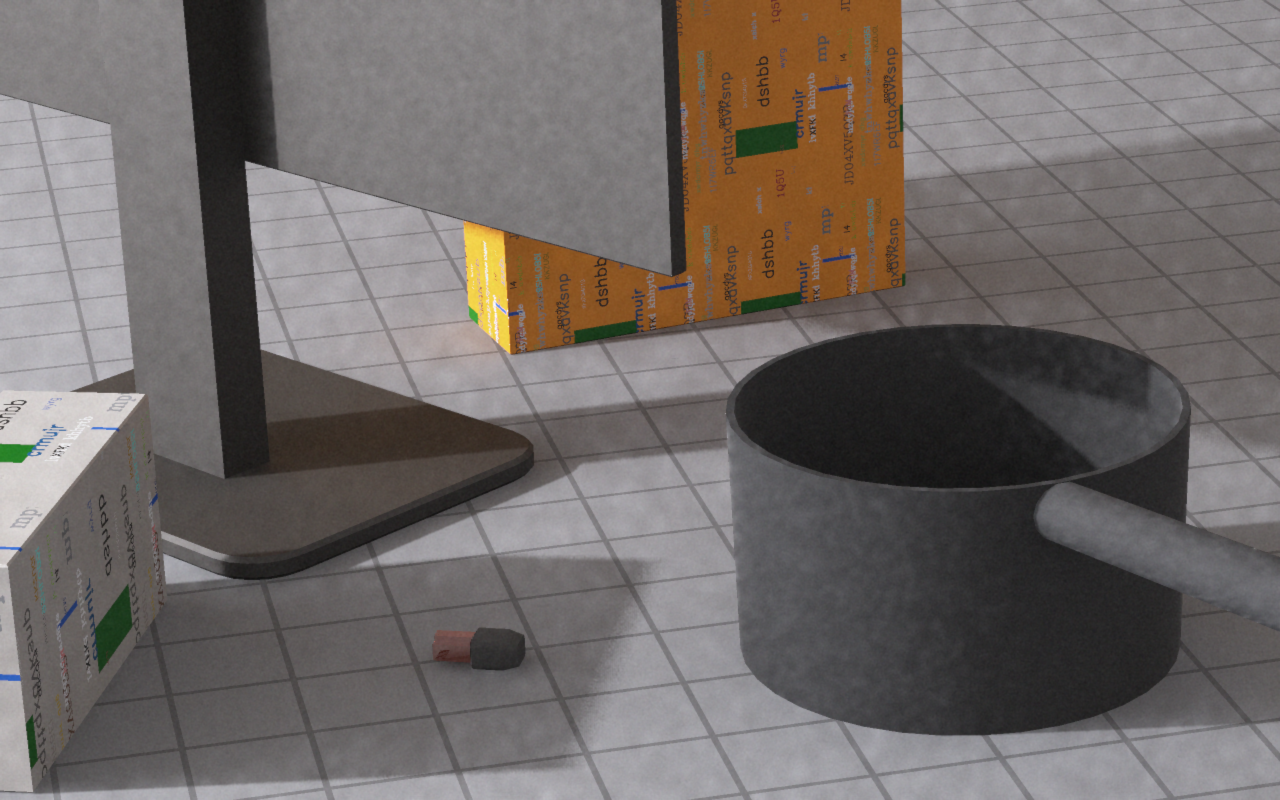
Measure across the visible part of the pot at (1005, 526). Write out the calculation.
True size ≈ 16.4 cm
Opposite edges: (734, 543), (1185, 515)
Apparent size = √((1185 − 734)² + (543 − 515)²) = 452 px
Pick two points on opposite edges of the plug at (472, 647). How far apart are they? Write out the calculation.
True size ≈ 3.5 cm
Opposite edges: (432, 645), (524, 650)
Apparent size = √((524 − 432)² + (650 − 645)²) = 92 px
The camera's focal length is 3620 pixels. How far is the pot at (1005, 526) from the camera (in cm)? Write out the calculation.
Distance = focal length × true size ÷ apparent size = 3620 × 16.4 ÷ 452 = 131.3 cm
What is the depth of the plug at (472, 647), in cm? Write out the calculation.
Distance = focal length × true size ÷ apparent size = 3620 × 3.5 ÷ 92 = 137.7 cm
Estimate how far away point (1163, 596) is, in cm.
131.0
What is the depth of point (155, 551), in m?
1.408
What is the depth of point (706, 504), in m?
1.496
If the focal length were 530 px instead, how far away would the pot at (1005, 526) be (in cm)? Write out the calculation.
Distance = focal length × true size ÷ apparent size = 530 × 16.4 ÷ 452 = 19.2 cm
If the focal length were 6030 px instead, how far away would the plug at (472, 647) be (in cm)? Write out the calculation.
Distance = focal length × true size ÷ apparent size = 6030 × 3.5 ÷ 92 = 229.4 cm
